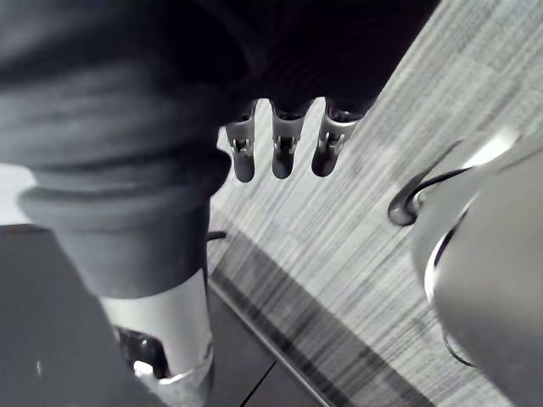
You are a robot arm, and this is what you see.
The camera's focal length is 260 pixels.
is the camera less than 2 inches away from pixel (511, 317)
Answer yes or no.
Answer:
No
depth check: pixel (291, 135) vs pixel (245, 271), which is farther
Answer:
pixel (245, 271)
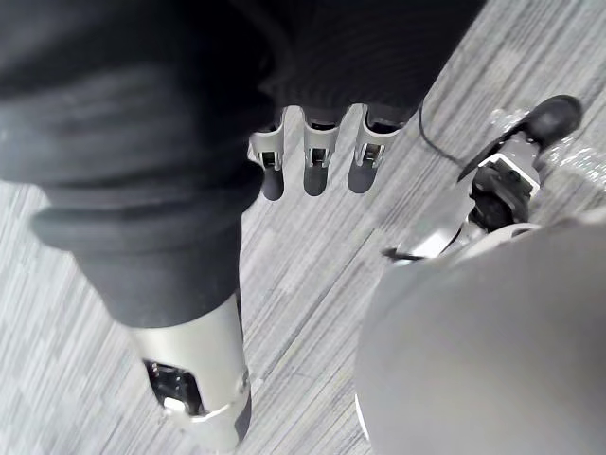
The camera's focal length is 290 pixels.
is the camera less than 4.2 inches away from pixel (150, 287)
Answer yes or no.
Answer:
Yes
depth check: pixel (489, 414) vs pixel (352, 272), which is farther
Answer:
pixel (352, 272)
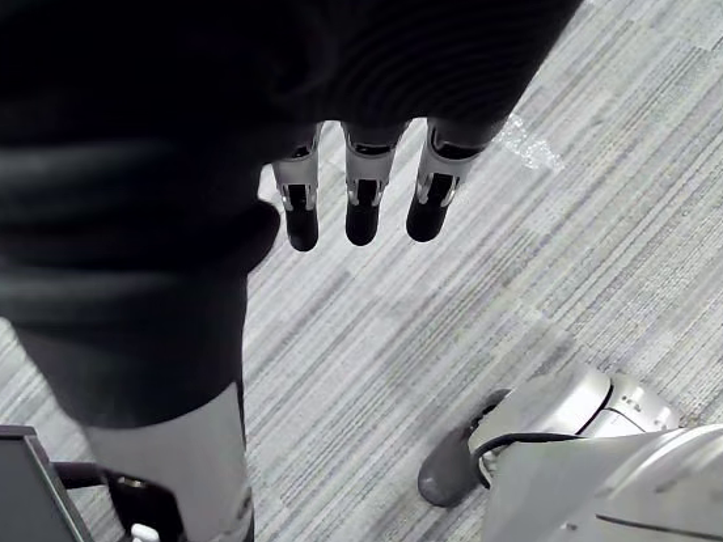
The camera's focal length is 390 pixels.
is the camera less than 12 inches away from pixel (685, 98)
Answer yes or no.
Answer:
No
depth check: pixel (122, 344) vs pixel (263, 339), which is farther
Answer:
pixel (263, 339)
